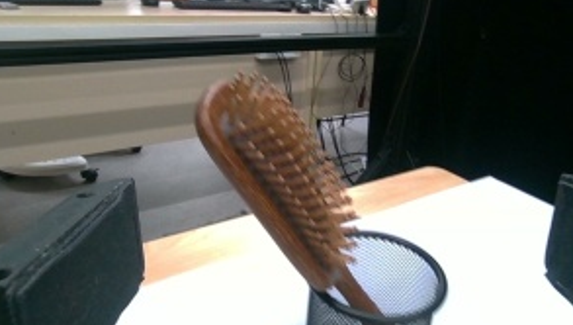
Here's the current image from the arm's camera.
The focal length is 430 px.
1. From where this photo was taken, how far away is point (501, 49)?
Its depth is about 1.38 m.
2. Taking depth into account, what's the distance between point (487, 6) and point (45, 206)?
Straight line: 1.73 m.
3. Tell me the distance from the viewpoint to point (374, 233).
Close to 0.30 m.
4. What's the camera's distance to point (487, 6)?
It's roughly 1.39 m from the lens.
